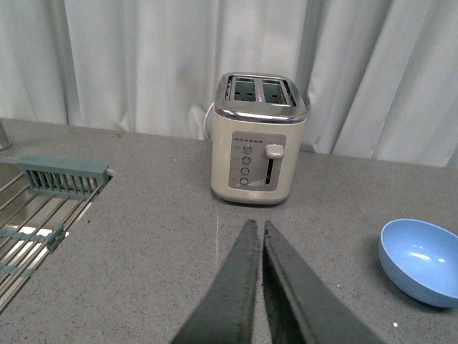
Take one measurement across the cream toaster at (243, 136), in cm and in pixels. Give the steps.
True span ≈ 14.3 cm
Edges: (212, 134), (300, 142)
Span in the image = √((300 - 212)² + (142 - 134)²) = 88 px
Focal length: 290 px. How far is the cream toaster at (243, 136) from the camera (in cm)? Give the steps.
Distance = focal length · true span / span in the image = 290 · 14.3 / 88 = 47.1 cm
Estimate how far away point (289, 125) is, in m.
0.43
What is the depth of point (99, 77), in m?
0.68
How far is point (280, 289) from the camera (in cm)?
7.5
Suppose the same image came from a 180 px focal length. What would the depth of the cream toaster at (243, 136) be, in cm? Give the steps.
Distance = focal length · true span / span in the image = 180 · 14.3 / 88 = 29.2 cm
